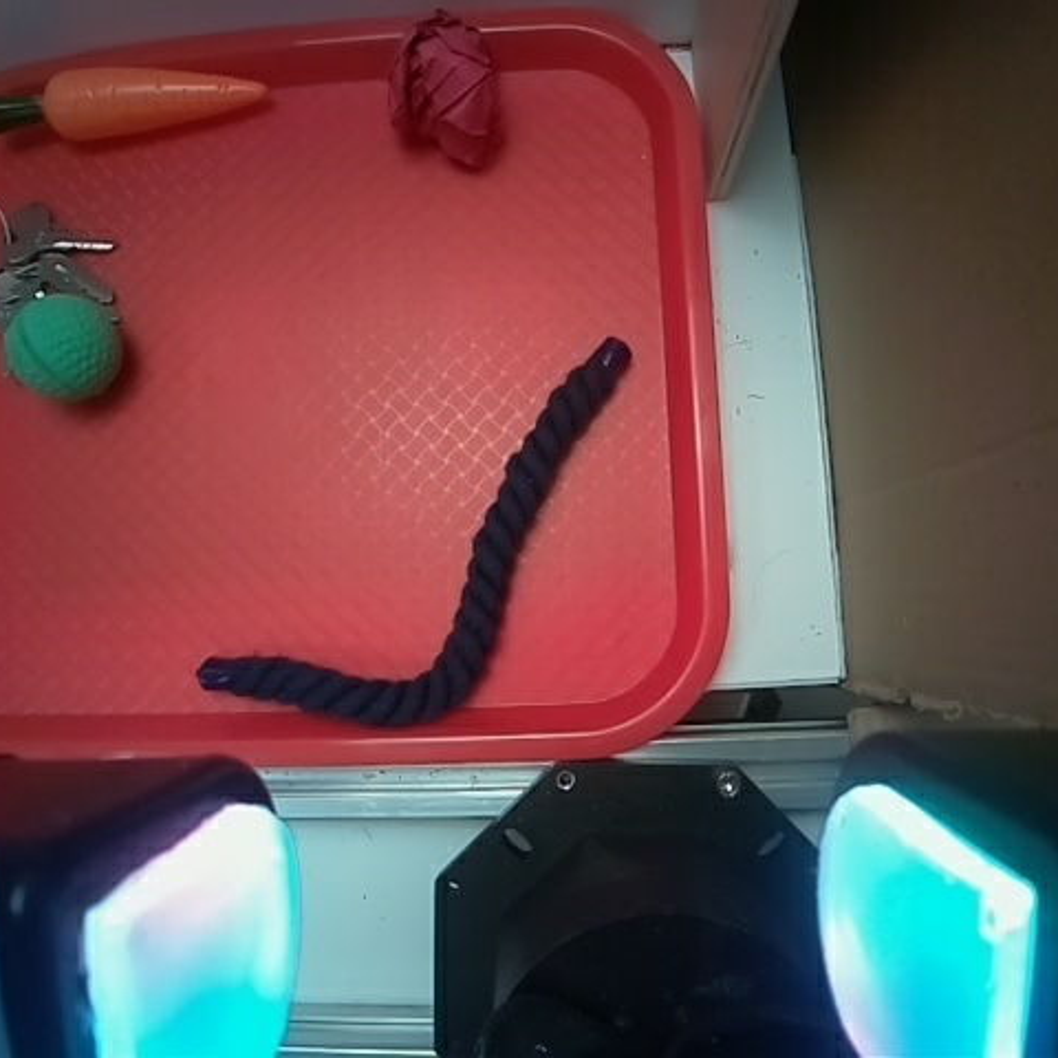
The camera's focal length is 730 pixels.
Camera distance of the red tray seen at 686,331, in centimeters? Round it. Approx. 30cm
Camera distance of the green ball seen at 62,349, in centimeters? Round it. Approx. 29cm
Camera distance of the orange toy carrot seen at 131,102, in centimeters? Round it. Approx. 31cm
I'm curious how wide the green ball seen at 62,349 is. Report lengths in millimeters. Approx. 45mm
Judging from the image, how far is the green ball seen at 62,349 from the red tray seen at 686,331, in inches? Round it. Approx. 10in
